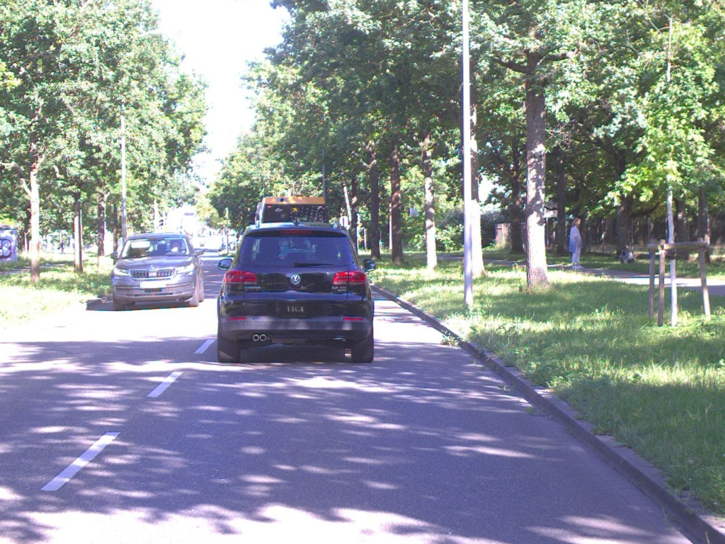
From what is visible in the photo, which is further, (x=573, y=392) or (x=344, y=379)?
(x=344, y=379)

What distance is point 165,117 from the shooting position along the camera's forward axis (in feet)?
210

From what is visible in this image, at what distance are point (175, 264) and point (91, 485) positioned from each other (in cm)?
2736

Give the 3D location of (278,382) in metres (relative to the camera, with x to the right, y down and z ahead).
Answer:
(-0.86, 1.13, 18.11)

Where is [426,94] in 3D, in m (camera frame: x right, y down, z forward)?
(1.63, -4.51, 44.99)

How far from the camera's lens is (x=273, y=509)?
985 cm

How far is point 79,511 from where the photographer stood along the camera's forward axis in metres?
9.73

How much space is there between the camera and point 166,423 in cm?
1424

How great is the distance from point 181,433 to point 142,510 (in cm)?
362

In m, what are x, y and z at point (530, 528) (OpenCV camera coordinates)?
(0.89, 1.36, 9.41)

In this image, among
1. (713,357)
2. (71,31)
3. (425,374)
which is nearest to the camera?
(713,357)

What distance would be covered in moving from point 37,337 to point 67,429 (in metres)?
14.0

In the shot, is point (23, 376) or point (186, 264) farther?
point (186, 264)

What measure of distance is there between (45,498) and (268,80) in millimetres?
61388

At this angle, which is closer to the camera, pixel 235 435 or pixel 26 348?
pixel 235 435

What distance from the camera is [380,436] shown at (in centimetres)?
1342

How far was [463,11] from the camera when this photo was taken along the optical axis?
1320 inches

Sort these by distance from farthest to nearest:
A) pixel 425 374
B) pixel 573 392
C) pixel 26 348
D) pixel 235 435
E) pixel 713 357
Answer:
pixel 26 348 → pixel 425 374 → pixel 713 357 → pixel 573 392 → pixel 235 435

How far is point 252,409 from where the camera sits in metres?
15.3

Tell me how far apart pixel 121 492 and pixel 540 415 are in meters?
5.44

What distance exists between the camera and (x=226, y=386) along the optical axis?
17584 mm

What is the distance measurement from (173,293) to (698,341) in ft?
62.8

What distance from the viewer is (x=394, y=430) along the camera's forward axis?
13.9 meters
